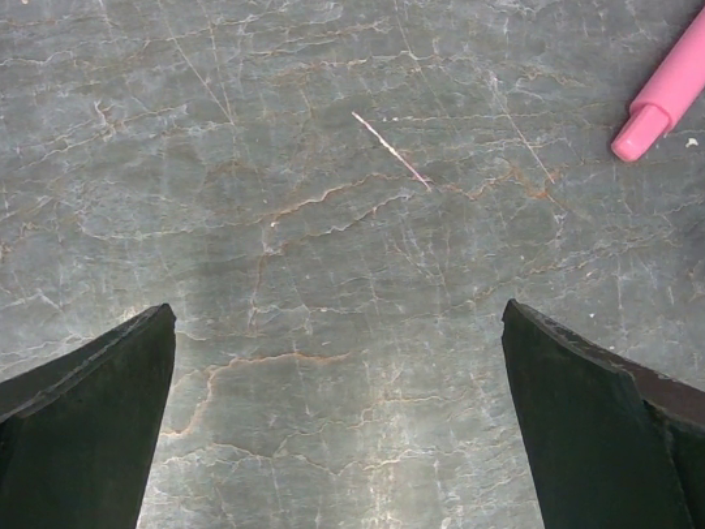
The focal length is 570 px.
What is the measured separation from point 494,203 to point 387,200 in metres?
0.07

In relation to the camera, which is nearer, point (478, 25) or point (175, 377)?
point (175, 377)

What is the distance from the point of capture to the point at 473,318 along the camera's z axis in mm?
359

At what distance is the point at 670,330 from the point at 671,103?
0.506 feet

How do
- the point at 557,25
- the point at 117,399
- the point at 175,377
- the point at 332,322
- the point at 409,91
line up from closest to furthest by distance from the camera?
the point at 117,399
the point at 175,377
the point at 332,322
the point at 409,91
the point at 557,25

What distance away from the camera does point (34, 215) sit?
30.5 centimetres

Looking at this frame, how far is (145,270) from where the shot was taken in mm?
316

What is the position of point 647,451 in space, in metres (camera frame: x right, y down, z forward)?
(0.042, 0.027, 0.081)

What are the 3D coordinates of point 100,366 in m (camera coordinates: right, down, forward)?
(-0.046, 0.019, 0.102)

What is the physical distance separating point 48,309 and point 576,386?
286mm

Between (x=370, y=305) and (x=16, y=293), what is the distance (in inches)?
7.74

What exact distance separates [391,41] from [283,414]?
0.24 metres

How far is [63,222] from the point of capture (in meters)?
0.31

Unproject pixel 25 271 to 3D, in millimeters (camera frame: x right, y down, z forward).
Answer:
(-177, 4, 302)

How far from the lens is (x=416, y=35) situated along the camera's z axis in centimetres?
36.6

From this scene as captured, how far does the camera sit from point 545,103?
384 millimetres

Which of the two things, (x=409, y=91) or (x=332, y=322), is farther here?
(x=409, y=91)

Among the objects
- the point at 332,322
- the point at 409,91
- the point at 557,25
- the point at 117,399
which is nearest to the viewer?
the point at 117,399

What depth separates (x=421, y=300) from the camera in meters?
0.35

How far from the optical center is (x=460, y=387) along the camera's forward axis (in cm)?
35.3

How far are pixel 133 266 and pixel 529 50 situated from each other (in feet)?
0.97

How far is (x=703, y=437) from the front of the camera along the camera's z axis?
0.07m

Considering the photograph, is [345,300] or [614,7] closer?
[345,300]
